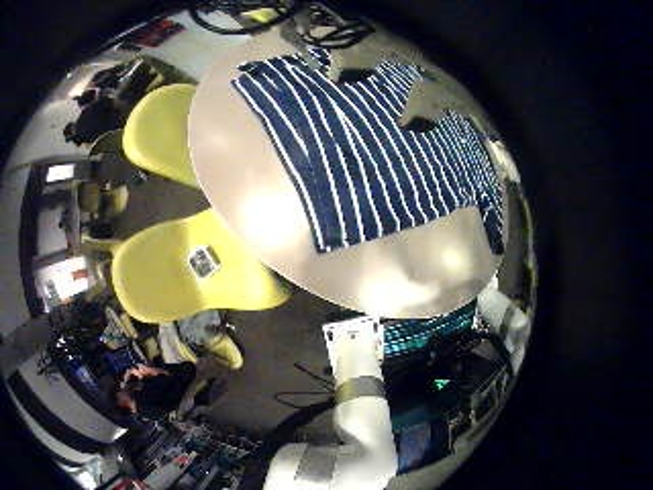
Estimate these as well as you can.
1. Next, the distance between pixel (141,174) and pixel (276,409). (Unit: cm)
341 cm
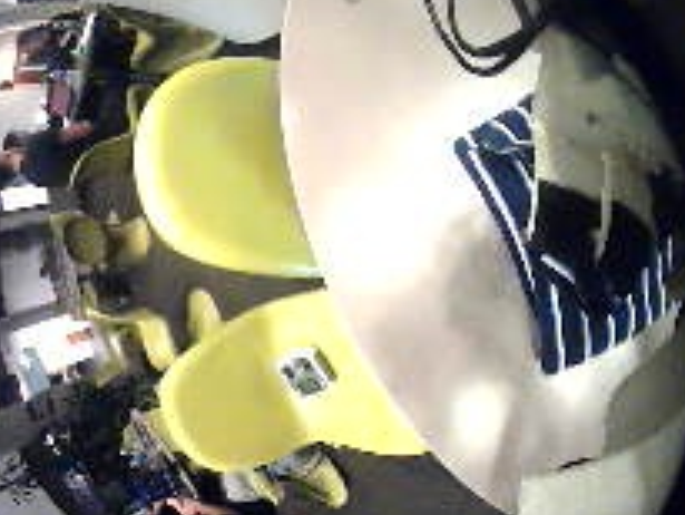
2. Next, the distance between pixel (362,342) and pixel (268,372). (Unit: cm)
58 cm
